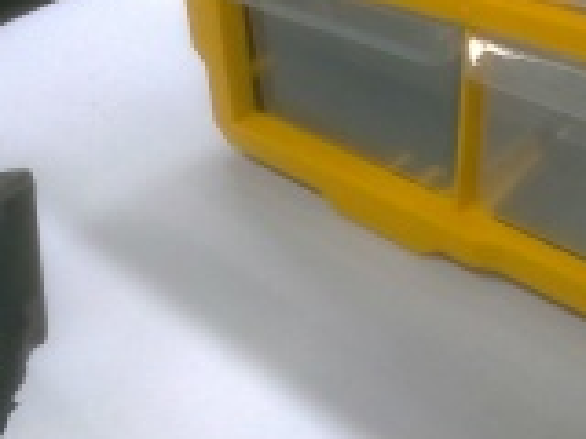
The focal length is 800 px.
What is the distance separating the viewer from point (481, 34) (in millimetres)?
266

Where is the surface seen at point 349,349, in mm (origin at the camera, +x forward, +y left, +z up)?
(305, -21, -48)

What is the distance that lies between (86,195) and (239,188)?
76mm

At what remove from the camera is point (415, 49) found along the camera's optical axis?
28.4cm

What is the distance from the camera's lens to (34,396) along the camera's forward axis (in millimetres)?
297

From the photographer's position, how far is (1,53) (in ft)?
1.653

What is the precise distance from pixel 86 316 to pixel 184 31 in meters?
0.247

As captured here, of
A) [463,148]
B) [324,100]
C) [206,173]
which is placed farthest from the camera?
[206,173]

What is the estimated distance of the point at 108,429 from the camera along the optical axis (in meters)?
0.284

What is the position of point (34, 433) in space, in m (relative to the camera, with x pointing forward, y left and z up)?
(0.286, 0.091, -0.075)

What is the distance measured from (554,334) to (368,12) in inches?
5.47

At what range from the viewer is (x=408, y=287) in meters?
0.326

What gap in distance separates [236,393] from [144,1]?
13.49 inches

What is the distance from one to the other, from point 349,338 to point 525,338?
65 millimetres

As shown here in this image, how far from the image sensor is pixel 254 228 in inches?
14.18

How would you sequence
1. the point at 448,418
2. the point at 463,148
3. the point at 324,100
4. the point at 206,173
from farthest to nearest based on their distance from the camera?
the point at 206,173 → the point at 324,100 → the point at 463,148 → the point at 448,418

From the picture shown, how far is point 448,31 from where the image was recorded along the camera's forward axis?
274 mm

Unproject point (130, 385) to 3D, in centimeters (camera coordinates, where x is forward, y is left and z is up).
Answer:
(29.8, 6.0, -6.1)

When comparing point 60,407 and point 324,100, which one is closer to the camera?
point 60,407

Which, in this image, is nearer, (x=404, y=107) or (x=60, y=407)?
(x=60, y=407)

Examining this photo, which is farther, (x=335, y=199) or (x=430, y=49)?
(x=335, y=199)

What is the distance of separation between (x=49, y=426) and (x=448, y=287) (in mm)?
161

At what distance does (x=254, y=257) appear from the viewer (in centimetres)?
34.5
